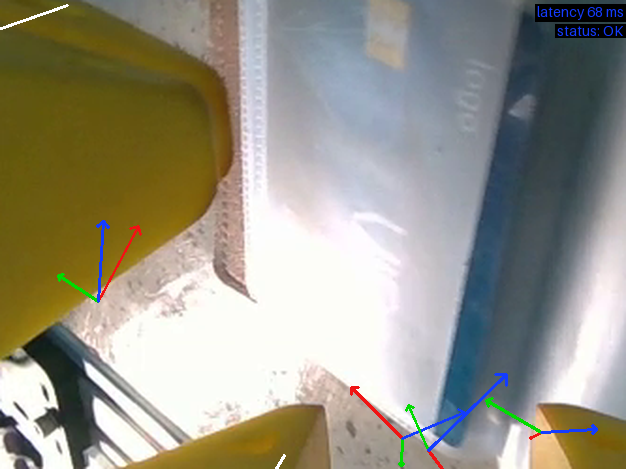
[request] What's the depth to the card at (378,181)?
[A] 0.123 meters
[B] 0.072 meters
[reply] A
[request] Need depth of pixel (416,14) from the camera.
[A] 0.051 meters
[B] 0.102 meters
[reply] B
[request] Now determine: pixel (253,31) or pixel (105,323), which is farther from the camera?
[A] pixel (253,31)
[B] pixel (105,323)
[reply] B
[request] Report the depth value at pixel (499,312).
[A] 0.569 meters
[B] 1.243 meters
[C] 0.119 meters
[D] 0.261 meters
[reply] C
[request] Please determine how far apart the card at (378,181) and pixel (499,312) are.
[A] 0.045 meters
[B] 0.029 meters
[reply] B
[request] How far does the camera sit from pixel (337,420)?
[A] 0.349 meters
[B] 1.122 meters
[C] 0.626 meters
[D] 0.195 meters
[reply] D
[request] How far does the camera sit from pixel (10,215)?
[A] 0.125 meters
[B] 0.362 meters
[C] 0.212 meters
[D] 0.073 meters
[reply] D
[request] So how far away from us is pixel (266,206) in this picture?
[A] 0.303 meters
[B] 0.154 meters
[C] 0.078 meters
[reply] B
